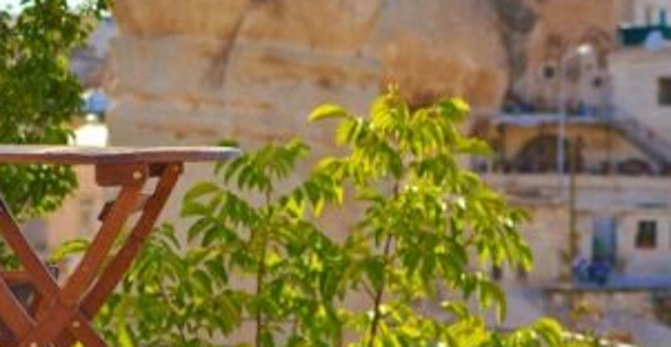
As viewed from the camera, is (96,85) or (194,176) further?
(96,85)

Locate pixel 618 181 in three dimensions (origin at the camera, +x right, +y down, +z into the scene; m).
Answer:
(7.04, 0.19, 49.24)

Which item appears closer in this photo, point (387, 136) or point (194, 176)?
point (387, 136)

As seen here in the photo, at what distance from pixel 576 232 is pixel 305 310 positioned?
4071cm

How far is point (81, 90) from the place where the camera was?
27.3 ft

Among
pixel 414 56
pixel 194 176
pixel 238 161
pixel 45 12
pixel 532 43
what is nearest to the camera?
pixel 238 161

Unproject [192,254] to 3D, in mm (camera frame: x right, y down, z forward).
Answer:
(-464, 263, 6298)

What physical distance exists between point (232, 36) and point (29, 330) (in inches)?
574

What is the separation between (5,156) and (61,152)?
0.17 m

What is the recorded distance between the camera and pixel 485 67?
133 ft

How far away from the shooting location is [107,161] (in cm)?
441

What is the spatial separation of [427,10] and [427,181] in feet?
112

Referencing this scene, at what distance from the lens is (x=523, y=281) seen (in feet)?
139

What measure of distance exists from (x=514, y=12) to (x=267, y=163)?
49266 millimetres

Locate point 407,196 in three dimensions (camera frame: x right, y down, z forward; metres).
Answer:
(0.23, 0.07, 6.21)

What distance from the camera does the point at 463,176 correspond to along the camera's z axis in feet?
20.4

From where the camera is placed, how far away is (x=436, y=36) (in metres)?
39.2

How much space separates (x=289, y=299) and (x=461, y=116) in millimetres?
805

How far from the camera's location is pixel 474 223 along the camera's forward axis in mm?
6173

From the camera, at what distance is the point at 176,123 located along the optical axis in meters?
18.8

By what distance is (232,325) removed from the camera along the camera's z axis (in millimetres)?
6332

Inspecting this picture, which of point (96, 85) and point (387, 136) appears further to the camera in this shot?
point (96, 85)

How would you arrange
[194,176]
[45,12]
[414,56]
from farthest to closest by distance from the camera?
[414,56]
[194,176]
[45,12]
